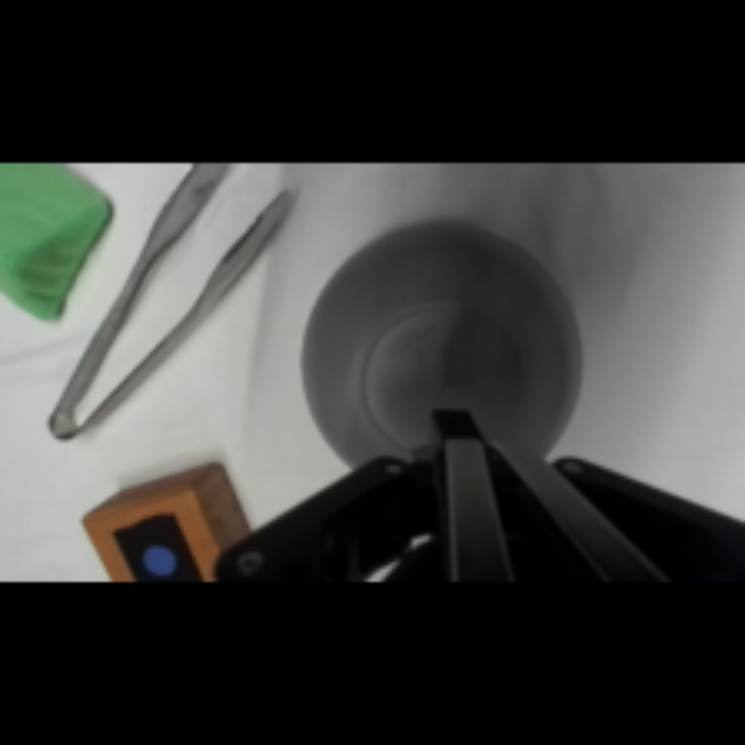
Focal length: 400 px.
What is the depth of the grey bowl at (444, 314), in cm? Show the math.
Physical span ≈ 14.3 cm
Edges: (305, 347), (578, 332)
Apparent span = √((578 − 305)² + (347 − 332)²) = 273 px
Depth = focal length × physical span ÷ apparent span = 400 × 14.3 ÷ 273 = 21.0 cm
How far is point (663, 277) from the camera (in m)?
0.23
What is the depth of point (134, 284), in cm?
25.8
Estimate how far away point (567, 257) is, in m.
0.24
